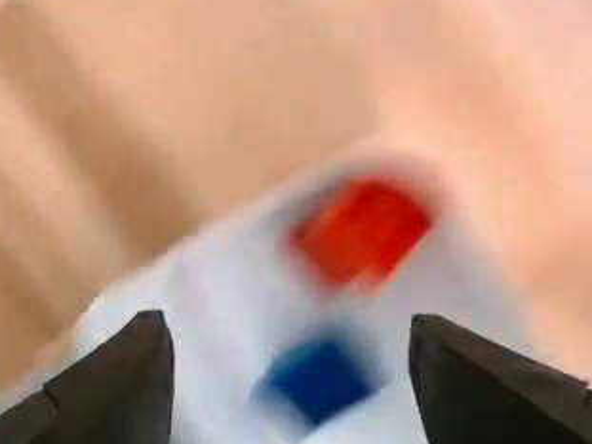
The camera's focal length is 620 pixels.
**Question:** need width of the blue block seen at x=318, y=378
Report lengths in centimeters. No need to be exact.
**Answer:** It measures about 4 cm.

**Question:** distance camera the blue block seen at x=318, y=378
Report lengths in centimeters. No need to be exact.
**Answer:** Somewhere near 27 cm.

